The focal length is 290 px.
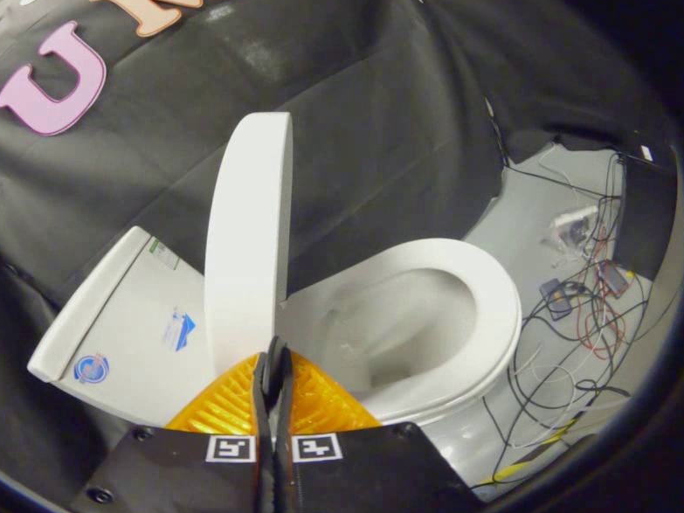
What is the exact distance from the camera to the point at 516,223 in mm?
852

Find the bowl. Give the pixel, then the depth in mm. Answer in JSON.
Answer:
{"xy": [402, 336], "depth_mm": 502}

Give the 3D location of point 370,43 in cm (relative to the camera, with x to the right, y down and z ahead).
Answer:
(13.0, -67.3, 58.6)

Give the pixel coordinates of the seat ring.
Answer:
[480,305]

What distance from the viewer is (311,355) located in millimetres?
426

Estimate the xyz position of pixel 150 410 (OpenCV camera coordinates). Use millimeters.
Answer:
(-227, 235, 255)

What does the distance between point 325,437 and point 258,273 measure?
8.4 cm

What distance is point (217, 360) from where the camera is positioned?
0.412ft

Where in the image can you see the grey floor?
(533, 218)

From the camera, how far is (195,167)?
21.98 inches

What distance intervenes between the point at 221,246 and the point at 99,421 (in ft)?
2.079

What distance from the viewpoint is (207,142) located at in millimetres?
546

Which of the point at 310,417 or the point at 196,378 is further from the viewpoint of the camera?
the point at 196,378

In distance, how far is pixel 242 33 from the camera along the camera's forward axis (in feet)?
1.450

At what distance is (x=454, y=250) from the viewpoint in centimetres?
41.6

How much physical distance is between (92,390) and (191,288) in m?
0.281

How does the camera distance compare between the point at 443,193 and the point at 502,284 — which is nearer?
the point at 502,284

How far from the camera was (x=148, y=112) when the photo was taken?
1.479 ft

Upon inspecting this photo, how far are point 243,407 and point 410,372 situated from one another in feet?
1.590

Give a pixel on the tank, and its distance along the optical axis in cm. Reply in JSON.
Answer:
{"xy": [131, 318], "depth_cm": 30.3}

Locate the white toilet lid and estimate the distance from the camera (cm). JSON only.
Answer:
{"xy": [247, 244], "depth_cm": 12.4}

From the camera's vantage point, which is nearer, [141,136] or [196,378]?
[196,378]
